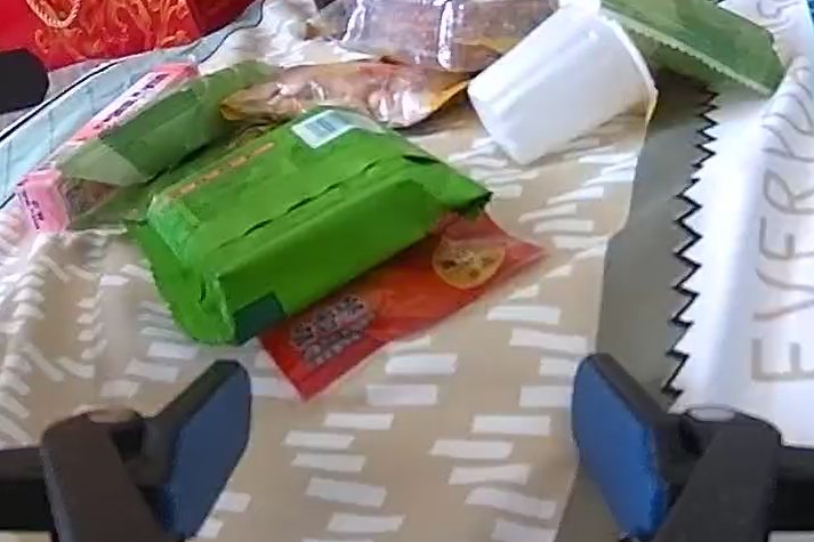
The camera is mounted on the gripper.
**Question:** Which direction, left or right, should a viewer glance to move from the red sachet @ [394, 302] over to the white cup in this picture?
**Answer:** Right

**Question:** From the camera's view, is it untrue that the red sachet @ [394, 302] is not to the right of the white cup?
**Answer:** No

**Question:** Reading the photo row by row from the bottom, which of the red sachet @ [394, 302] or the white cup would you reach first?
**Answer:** The red sachet

